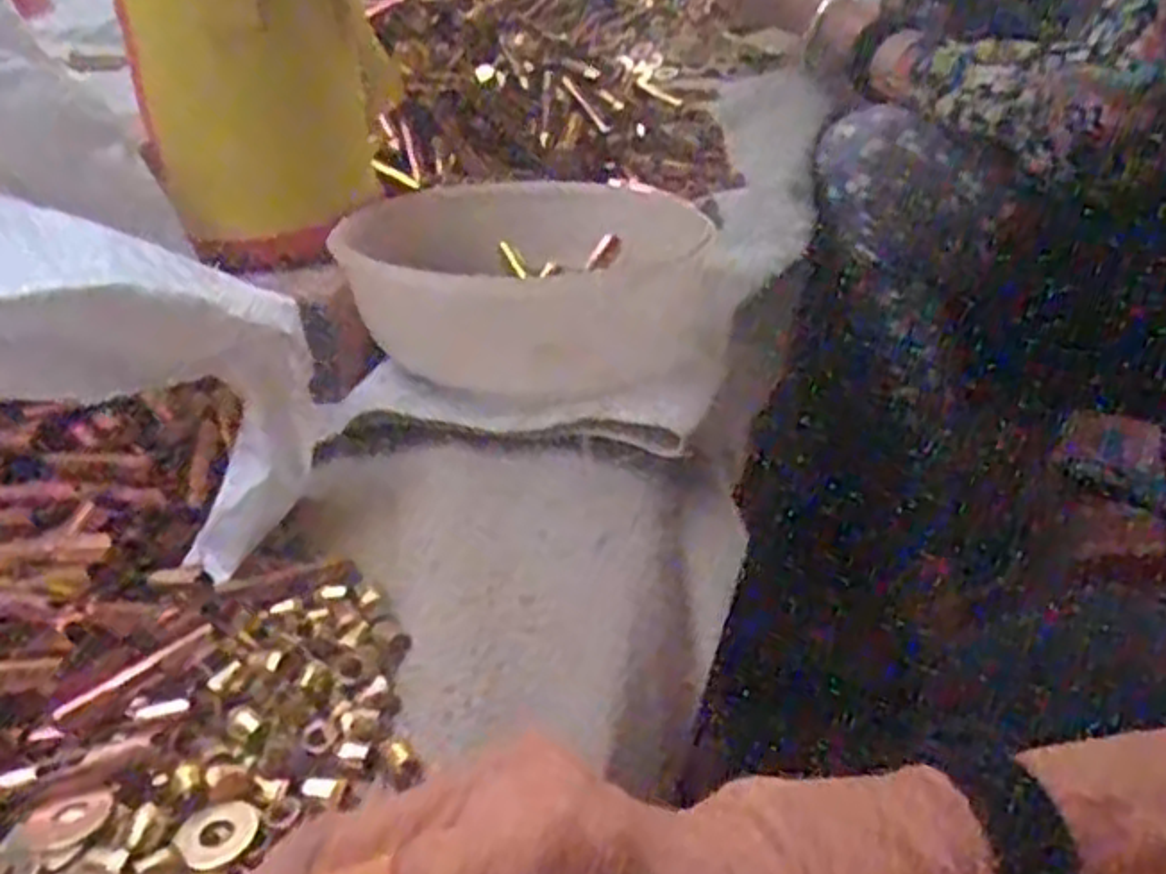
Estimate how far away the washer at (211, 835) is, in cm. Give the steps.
Opposite edges: (173, 837), (256, 837)
Actual span: about 2.2 cm
Span in pixels = 256 - 173 = 83 px
Focal length: about 1070 px
Depth = focal length * actual span / span in pixels = 1070 * 2.2 / 83 = 28.4 cm
